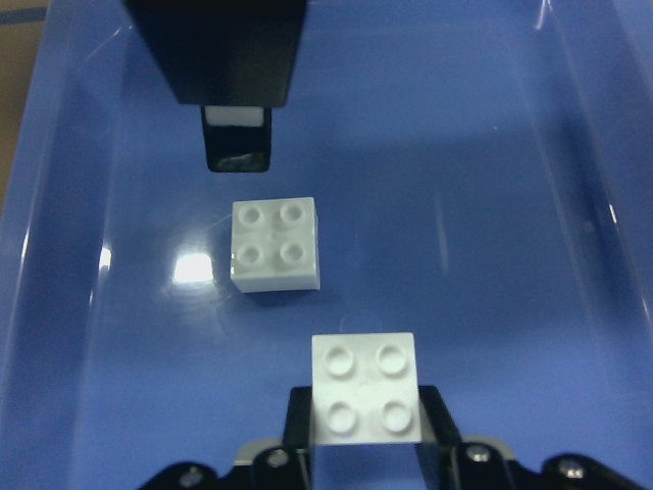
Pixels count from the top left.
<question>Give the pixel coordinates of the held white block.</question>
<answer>(363, 383)</answer>
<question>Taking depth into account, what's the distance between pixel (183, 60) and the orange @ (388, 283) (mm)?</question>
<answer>Not in view</answer>
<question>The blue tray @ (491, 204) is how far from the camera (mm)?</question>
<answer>201 mm</answer>
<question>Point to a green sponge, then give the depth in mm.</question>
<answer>Can't see any green sponge</answer>
